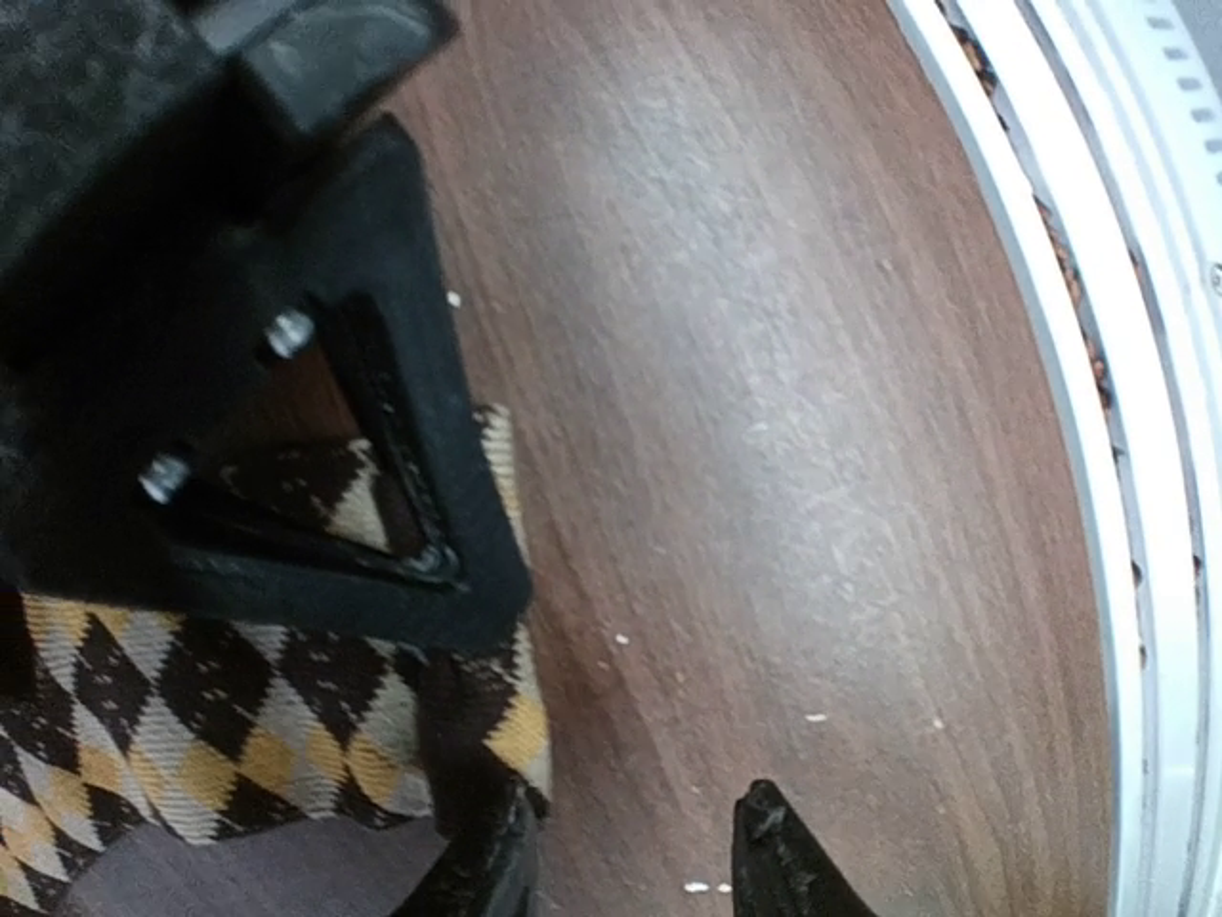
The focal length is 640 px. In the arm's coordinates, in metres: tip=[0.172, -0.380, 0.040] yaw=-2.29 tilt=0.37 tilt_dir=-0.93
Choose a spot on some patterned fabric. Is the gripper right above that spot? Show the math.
Patterned fabric: at (214, 730)
Spot straight below the gripper: (621, 725)
Gap right in the picture ≈ -0.084 m
Gap up in the picture ≈ 0.001 m
Picture right, in the arm's axes = (cos(yaw), sin(yaw)) = (cos(-2.29), sin(-2.29)) = (-0.659, -0.752)
Picture up, in the arm's axes = (-sin(yaw), cos(yaw)) = (0.752, -0.659)
Move = gap right × picture right + gap up × picture up = -0.084 × (-0.659, -0.752) + 0.001 × (0.752, -0.659) = (0.056, 0.063) m
Target = tip + move = (0.172, -0.380) + (0.056, 0.063) = (0.228, -0.317) m
Distance to move = √(0.056² + 0.063²) = 0.084 m
Lined up (within 0.02 m)? 0.084 ≥ 0.02, so no
